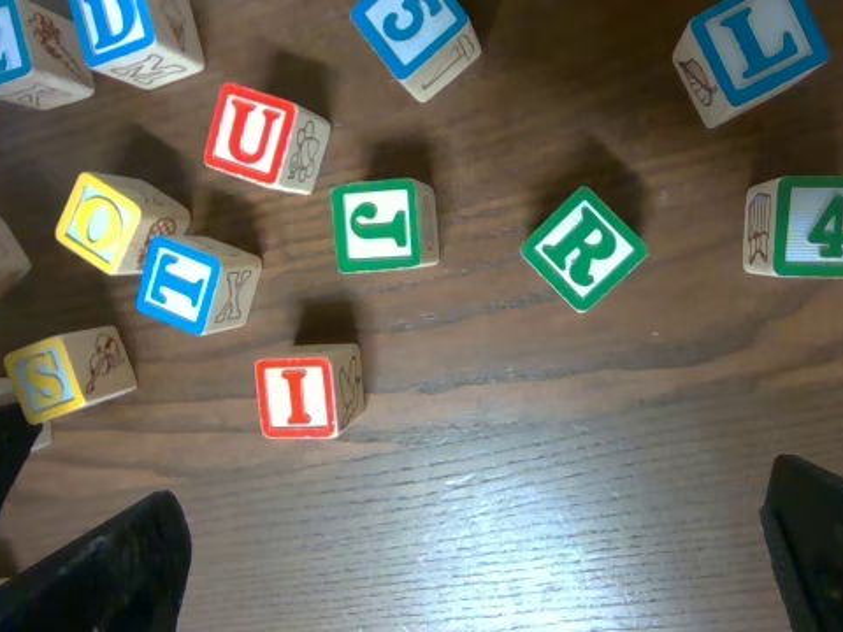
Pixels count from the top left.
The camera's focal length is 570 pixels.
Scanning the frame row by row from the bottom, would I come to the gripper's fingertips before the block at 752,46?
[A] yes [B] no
[A]
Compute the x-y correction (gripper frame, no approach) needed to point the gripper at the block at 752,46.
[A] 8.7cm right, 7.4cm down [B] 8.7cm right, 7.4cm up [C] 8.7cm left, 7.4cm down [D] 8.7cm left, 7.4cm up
[B]
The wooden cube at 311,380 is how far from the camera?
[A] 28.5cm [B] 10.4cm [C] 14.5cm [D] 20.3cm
[D]
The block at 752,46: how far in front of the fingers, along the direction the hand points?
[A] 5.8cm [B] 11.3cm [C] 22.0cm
[B]
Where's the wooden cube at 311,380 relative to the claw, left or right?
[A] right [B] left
[B]
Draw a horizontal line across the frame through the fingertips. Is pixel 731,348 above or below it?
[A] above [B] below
[A]
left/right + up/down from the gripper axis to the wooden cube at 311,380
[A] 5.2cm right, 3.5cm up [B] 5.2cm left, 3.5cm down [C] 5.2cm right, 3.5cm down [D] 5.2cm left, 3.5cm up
[B]
